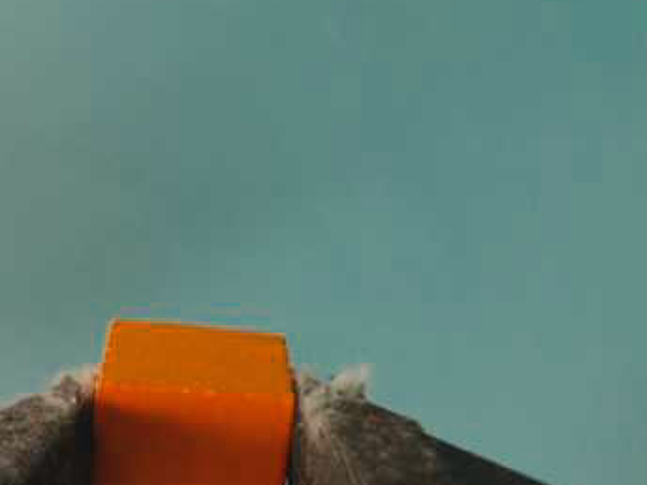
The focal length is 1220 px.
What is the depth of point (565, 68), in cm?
34.8
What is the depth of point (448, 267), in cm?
34.0
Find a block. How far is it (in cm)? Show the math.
Position in the image: (190, 442)
Edge pixels: (94, 436), (289, 451)
Size in pixels = √((289 − 94)² + (451 − 436)²) = 196 px
Real size ≈ 2.3 cm
Depth = focal length × real size ÷ size in pixels = 1220 × 2.3 ÷ 196 = 14.3 cm
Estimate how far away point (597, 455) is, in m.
0.329
